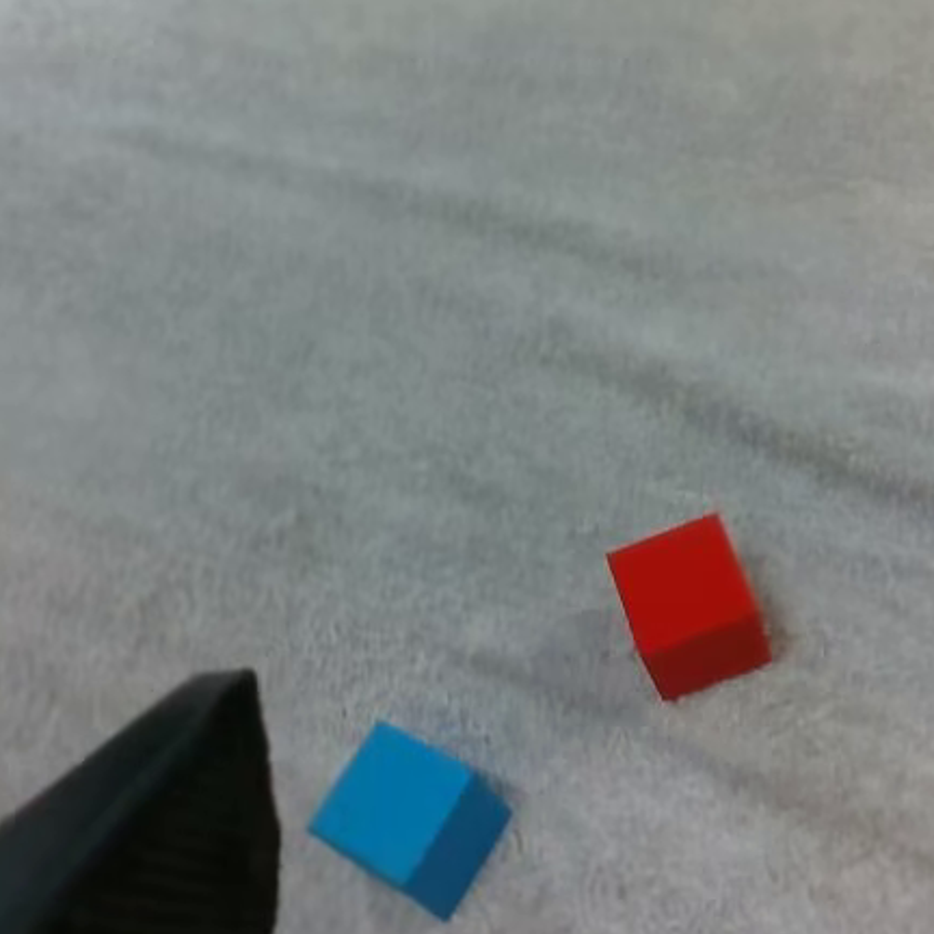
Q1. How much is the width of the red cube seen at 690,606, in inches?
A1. About 1.6 inches.

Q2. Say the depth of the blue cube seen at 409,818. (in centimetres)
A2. About 38.3 centimetres from the camera.

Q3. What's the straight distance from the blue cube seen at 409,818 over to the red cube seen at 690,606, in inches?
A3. Around 4.1 inches, point to point.

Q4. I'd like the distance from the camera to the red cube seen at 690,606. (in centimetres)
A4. Roughly 40.1 centimetres.

